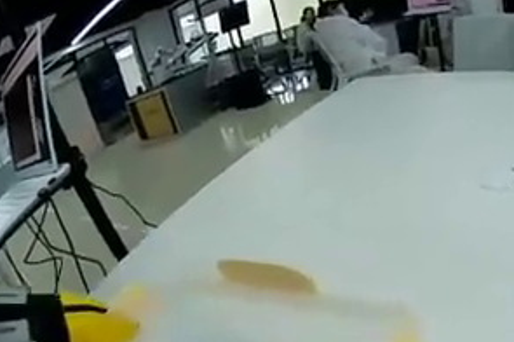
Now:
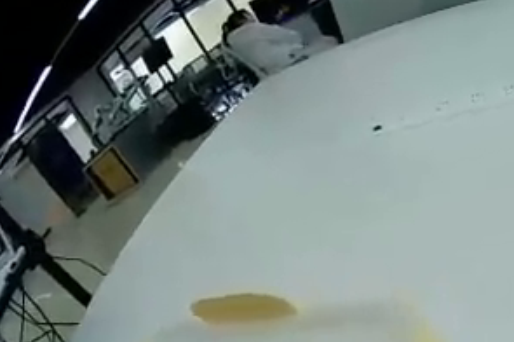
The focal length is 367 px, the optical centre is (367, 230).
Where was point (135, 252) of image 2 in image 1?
[200, 216]
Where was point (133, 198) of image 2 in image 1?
[171, 147]
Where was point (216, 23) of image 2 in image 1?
[299, 5]
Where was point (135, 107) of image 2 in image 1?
[195, 59]
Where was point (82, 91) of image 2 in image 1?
[148, 27]
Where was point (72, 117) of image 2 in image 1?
[130, 49]
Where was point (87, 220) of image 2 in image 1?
[117, 153]
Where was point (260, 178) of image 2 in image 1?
[381, 189]
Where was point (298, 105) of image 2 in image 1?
[414, 122]
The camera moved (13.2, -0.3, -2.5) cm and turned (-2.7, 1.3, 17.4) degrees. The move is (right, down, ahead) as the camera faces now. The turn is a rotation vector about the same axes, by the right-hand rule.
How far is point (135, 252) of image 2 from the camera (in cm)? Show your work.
Match in image 1: (200, 216)
Lens distortion: too large to triangulate
Depth by eye ≈ 52.6 cm
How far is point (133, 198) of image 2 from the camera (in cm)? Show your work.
Match in image 1: (171, 147)
Lens distortion: too large to triangulate
Depth by eye ≈ 358.4 cm
